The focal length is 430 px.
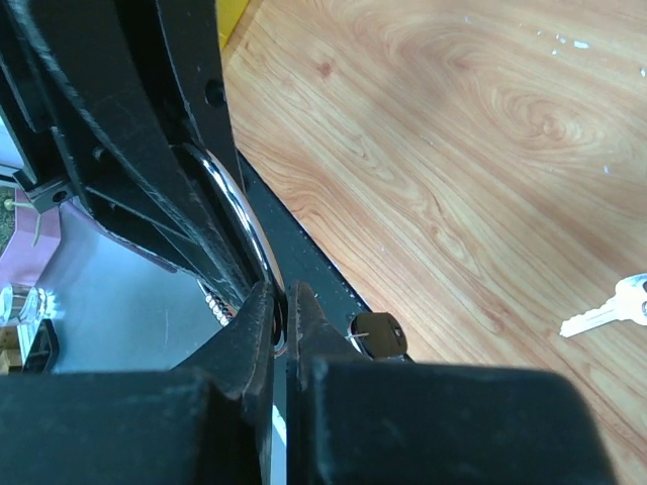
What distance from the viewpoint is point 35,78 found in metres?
0.111

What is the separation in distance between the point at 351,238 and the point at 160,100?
0.234m

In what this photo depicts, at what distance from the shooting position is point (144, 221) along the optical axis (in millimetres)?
169

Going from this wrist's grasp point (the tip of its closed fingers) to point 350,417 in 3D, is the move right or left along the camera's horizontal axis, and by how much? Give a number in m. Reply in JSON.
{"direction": "right", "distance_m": 0.023}

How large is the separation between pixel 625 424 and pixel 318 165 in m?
0.267

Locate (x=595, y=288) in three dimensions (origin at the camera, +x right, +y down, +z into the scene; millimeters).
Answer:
(145, 25, 247)

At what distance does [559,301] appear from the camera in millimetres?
256

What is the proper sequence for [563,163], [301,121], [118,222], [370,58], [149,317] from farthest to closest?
1. [149,317]
2. [301,121]
3. [370,58]
4. [563,163]
5. [118,222]

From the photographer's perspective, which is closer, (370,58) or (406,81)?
(406,81)

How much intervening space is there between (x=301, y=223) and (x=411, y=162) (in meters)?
0.110

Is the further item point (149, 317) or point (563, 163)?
point (149, 317)

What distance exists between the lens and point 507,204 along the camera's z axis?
281 mm

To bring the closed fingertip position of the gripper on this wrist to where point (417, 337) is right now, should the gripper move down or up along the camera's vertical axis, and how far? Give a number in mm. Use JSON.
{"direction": "down", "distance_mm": 48}

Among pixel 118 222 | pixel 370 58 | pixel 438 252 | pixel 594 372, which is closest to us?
pixel 118 222

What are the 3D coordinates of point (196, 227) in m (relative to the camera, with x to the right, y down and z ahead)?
(-0.042, -0.005, 0.138)

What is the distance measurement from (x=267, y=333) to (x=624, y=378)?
0.218m

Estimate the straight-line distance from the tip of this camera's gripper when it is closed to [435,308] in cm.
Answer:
17.9

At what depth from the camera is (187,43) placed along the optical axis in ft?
0.400

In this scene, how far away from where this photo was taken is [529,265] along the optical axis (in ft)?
0.879

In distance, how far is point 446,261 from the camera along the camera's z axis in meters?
0.299

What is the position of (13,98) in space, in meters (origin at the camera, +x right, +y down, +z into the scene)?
(-0.096, -0.045, 0.124)

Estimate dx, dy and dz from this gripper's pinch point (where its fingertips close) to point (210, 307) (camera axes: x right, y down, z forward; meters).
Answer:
(-0.094, 0.049, 0.284)

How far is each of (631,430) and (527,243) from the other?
0.106m

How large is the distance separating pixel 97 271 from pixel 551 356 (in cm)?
57.4

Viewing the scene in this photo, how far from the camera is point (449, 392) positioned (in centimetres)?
3.4

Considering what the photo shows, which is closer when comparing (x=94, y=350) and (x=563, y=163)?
(x=563, y=163)

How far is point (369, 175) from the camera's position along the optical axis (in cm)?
34.7
